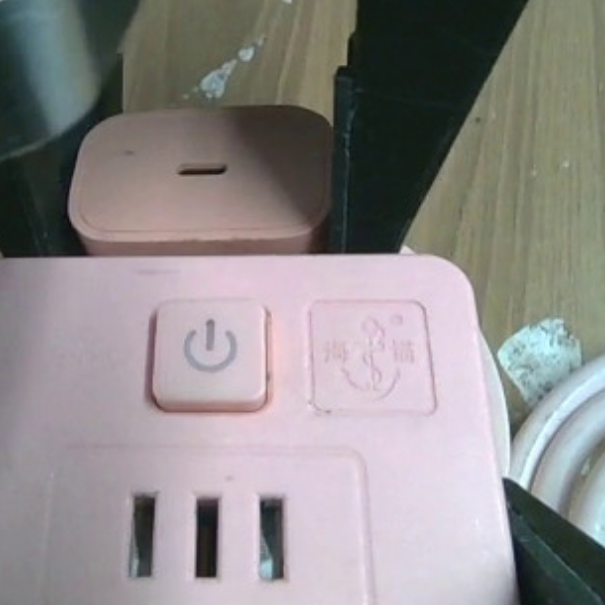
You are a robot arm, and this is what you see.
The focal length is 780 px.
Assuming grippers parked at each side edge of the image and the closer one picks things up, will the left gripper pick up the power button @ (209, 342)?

yes

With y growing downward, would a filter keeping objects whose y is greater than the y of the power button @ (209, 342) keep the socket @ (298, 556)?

yes

